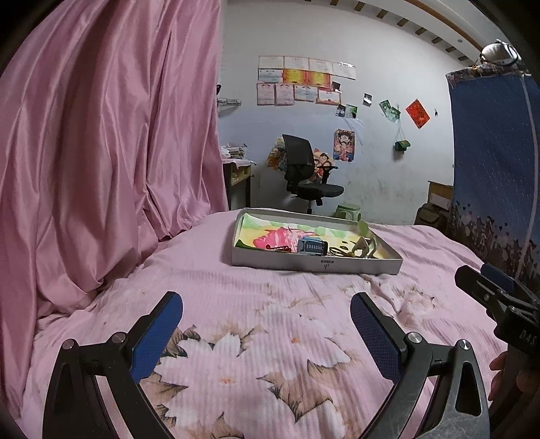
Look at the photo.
Less than 9cm from the camera: is that where the spot at column 261, row 329 is? Format: JSON
Answer:
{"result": false}
The spot at column 219, row 240 nearer to the lens than the spot at column 222, row 143? Format: JSON
Answer:
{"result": true}
How far does the camera sit from the spot at column 417, row 265, in centimeters? Format: JSON
Answer:
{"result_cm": 39.0}
For this image, determine the depth of the spot at column 216, row 180. Measure in centimeters. Format: JSON
Answer:
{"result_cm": 107.6}
Tell me how far into the scene the spot at column 218, row 360 sits, measured from the camera. Measure in centimeters. Format: JSON
Answer:
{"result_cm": 15.0}
Tell me how far into the scene the spot at column 119, row 203 sits, measured from the camera. Measure in centimeters. Format: JSON
Answer:
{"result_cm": 37.2}
